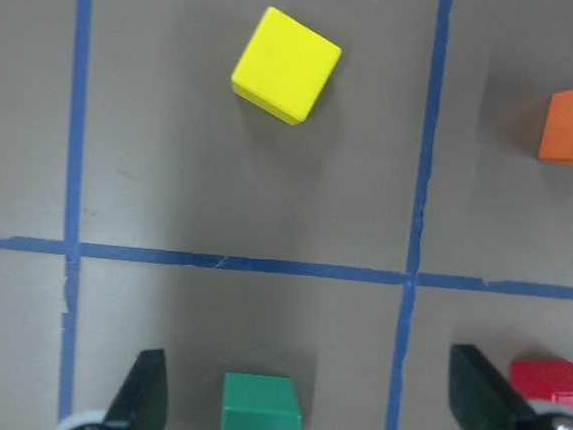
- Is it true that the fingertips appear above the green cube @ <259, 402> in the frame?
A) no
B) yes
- B
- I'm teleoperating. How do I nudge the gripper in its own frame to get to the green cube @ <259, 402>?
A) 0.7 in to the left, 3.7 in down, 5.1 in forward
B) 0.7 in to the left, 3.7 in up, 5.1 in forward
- A
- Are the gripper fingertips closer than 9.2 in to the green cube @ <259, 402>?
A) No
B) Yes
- B
